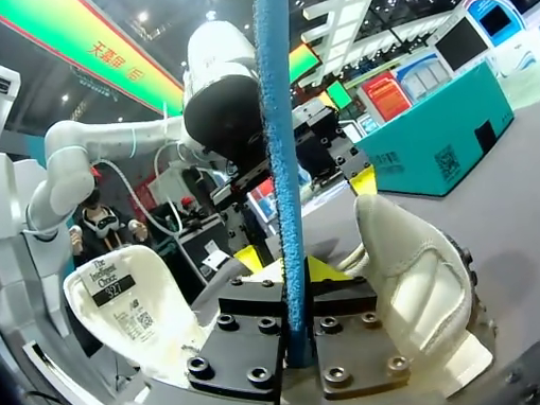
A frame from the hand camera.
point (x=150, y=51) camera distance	4579 mm
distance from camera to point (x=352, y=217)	493 mm
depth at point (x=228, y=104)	152 mm
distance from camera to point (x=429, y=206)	277 mm
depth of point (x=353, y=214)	507 mm
